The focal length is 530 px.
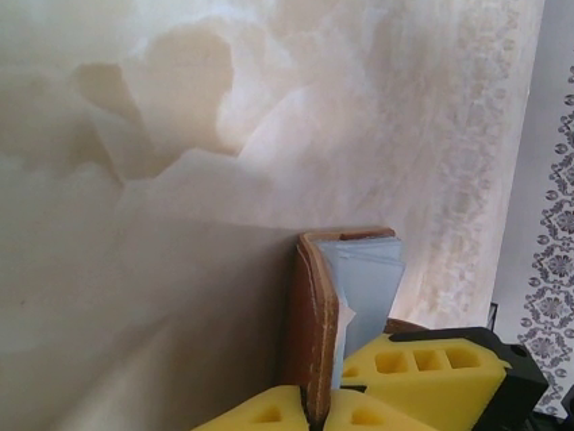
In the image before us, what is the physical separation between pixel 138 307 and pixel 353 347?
0.281 feet

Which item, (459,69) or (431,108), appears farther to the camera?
(459,69)

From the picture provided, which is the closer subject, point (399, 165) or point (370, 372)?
point (370, 372)

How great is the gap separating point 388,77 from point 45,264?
0.15 m

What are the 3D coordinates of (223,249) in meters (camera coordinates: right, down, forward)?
(-0.015, 0.008, 0.124)

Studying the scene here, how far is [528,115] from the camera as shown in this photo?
652 mm

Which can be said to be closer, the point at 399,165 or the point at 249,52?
the point at 249,52

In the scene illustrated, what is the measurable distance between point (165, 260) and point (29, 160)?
3.6cm

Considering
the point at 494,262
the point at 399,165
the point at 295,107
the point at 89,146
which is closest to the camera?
the point at 89,146

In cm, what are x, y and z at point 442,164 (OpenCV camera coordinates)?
(8.7, -2.9, 29.4)

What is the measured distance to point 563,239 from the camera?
0.66 metres

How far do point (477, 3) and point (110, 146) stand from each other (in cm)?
27.3

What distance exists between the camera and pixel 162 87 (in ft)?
0.32

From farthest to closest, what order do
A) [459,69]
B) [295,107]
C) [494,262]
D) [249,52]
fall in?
1. [494,262]
2. [459,69]
3. [295,107]
4. [249,52]

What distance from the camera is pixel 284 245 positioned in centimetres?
15.0

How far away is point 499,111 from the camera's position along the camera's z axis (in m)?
0.43

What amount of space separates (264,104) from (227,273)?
0.135ft

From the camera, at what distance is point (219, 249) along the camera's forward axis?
12.3 centimetres

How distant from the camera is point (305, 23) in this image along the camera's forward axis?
0.451ft

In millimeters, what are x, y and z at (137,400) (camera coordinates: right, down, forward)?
(-30, 37, 108)

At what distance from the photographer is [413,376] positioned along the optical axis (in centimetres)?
15.7

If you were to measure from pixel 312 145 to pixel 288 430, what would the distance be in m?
0.09

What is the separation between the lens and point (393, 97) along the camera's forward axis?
20.5 centimetres
